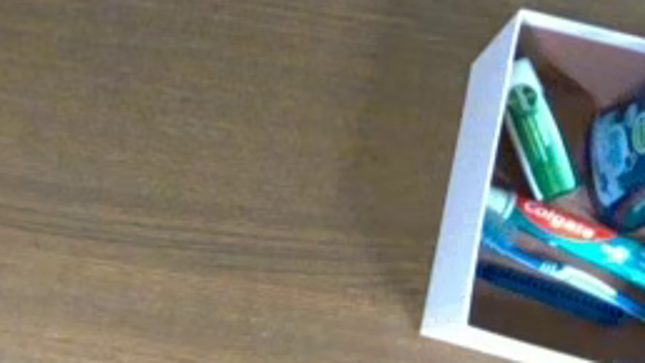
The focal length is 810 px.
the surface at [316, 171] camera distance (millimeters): 548
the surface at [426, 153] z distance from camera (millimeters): 558
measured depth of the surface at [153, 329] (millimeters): 513
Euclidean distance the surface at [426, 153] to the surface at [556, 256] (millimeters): 105
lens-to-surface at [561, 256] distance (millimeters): 551
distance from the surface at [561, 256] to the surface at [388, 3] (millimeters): 207
